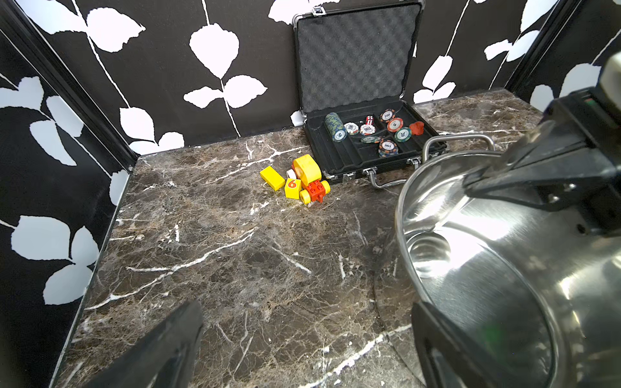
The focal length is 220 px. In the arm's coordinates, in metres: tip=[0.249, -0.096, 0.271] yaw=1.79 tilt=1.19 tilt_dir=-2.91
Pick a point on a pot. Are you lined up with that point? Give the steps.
Pot: at (470, 268)
Where the gripper would land if lowered straight down: (312, 366)
Error right in the image: about 0.259 m
Error up in the image: about 0.118 m
Image right, in the arm's axes = (cos(yaw), sin(yaw)) = (cos(1.79), sin(1.79)) = (-0.217, 0.976)
Image up, in the arm's axes = (-sin(yaw), cos(yaw)) = (-0.976, -0.217)
Move = error right * image right + error up * image up = 0.259 * (-0.217, 0.976) + 0.118 * (-0.976, -0.217) = (-0.171, 0.227) m
New position = tip + move = (0.249, -0.096) + (-0.171, 0.227) = (0.078, 0.131) m
Length of the move = sqrt((-0.171)^2 + 0.227^2) = 0.284 m
Lined up (within 0.02 m)? 0.284 >= 0.02, so no
